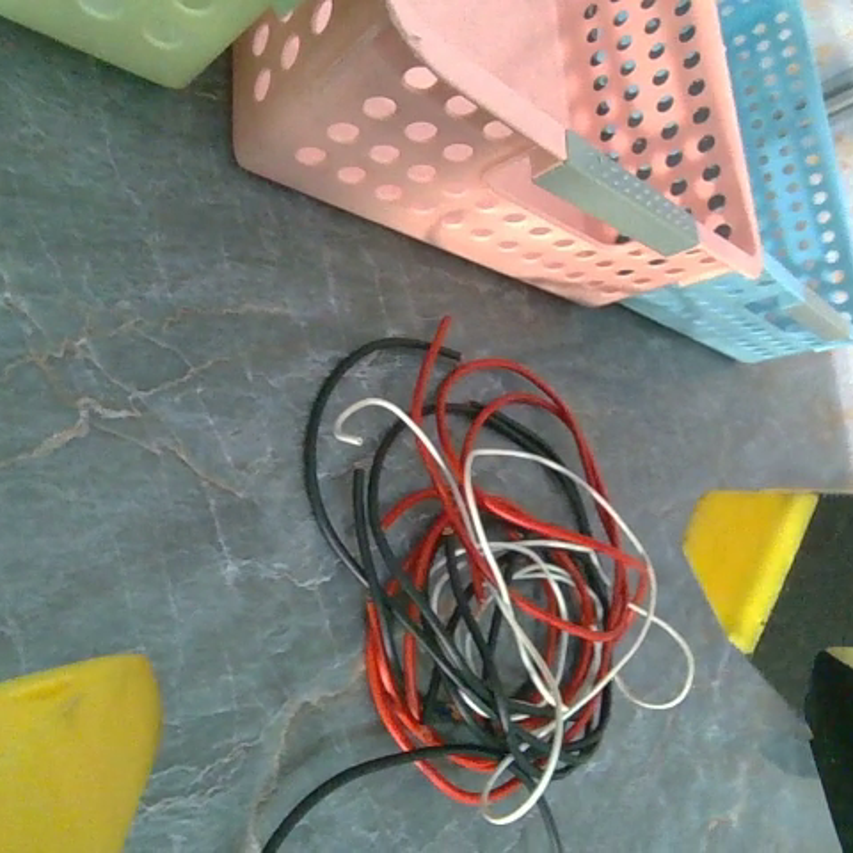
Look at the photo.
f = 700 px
The fingertips will meet the green basket located at 162,39 after a gripper-frame move of 8.1 centimeters left, 8.4 centimeters up and 12.9 centimeters forward.
Of the blue basket located at 805,306 and the pink basket located at 518,134, the one the claw is nearest to is the pink basket.
